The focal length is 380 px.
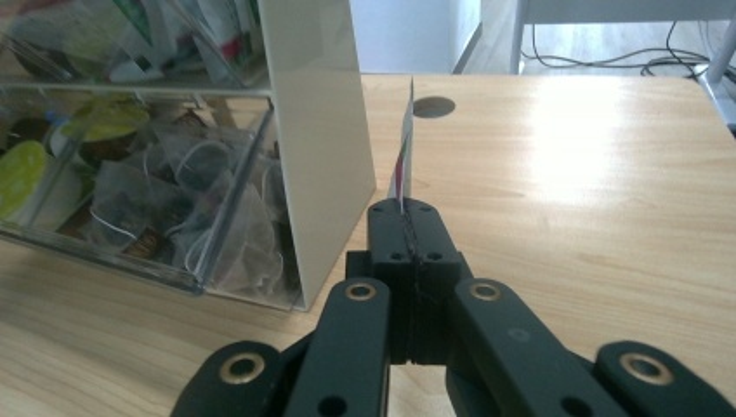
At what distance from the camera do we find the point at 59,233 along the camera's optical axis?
0.649 ft

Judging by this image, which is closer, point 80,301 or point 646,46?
point 80,301

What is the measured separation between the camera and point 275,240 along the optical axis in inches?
8.14

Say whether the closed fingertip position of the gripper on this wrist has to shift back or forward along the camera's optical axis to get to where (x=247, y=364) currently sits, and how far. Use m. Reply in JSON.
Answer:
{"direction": "back", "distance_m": 0.058}

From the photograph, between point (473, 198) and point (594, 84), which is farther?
point (594, 84)

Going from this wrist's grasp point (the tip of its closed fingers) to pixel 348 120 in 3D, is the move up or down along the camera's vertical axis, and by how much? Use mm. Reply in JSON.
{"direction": "up", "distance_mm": 64}

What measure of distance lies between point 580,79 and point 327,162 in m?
0.329

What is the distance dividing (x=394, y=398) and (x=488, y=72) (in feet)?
6.523

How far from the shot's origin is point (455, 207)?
0.929 feet

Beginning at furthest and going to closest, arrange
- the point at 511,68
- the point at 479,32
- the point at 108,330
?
the point at 479,32
the point at 511,68
the point at 108,330

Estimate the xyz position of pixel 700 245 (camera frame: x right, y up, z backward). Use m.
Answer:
(0.203, -0.023, -0.228)

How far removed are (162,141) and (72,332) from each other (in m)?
0.140

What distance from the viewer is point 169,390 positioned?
208mm

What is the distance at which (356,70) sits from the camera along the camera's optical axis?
0.253 m

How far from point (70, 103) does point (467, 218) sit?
0.300 metres

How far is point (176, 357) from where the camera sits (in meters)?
0.222

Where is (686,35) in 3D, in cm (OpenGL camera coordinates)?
(162.4, 87.7, -190.9)

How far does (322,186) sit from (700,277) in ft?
0.733

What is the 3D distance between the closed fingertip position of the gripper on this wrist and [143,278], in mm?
121

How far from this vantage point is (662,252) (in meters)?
0.228

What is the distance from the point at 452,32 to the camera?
1.708 m

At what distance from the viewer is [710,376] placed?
0.177 m

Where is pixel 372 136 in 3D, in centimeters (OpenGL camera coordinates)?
(0.5, 7.2, -37.8)

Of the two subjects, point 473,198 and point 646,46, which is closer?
point 473,198

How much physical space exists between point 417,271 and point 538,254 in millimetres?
189

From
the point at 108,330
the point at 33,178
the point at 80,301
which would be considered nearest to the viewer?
the point at 33,178

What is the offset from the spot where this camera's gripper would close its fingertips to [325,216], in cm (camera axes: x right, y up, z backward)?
(-3.5, 0.1, -12.4)
